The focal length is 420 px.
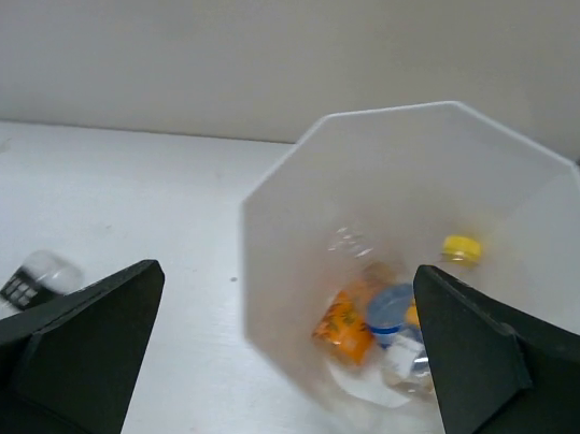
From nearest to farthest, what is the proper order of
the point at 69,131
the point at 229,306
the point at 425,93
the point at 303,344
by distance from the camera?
the point at 303,344
the point at 425,93
the point at 229,306
the point at 69,131

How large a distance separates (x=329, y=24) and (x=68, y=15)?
0.992 ft

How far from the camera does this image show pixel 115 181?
2.143 ft

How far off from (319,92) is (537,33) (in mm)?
243

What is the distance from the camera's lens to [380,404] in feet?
1.528

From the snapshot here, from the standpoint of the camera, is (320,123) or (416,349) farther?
(416,349)

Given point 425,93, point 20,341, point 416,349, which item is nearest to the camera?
point 20,341

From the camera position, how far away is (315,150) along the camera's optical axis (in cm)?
29.9

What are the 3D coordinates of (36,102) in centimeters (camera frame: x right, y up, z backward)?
(-39.1, 17.7, -66.2)

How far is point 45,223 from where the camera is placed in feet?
2.088

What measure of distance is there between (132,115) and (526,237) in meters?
0.563

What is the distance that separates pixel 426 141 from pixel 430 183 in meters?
0.052

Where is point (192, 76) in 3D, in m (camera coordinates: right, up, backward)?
(-0.125, 0.179, -0.546)

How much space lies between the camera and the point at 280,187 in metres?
0.292

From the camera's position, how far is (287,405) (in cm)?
48.1

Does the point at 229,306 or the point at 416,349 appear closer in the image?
the point at 416,349

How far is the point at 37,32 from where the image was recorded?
20.76 inches

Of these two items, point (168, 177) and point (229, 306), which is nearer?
point (229, 306)

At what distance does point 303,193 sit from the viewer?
321 mm

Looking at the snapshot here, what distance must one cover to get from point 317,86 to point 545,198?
0.317 m

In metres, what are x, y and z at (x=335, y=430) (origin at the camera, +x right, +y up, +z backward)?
(0.051, -0.240, -0.463)

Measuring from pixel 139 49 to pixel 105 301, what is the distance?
1.596 feet

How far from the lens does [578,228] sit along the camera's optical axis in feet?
0.823
